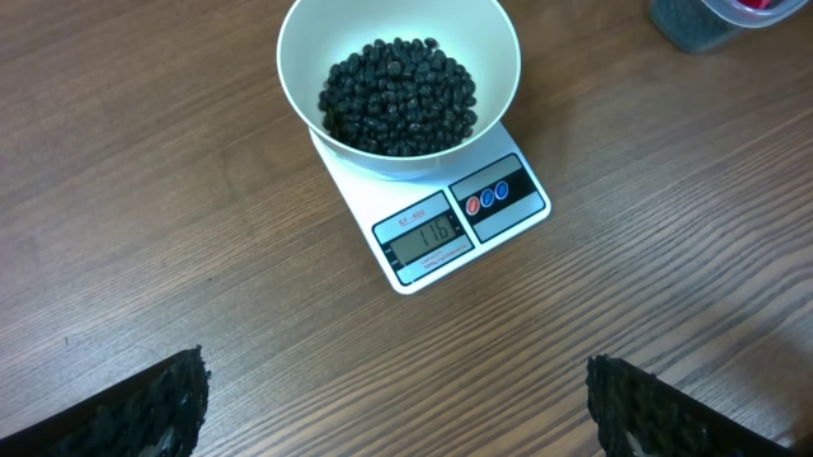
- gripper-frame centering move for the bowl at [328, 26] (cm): 6 left, 7 up
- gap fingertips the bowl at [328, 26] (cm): 30
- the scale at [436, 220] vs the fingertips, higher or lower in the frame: higher
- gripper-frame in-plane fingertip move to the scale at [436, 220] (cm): 2 right, 7 down
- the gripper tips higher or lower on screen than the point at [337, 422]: higher
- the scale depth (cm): 34
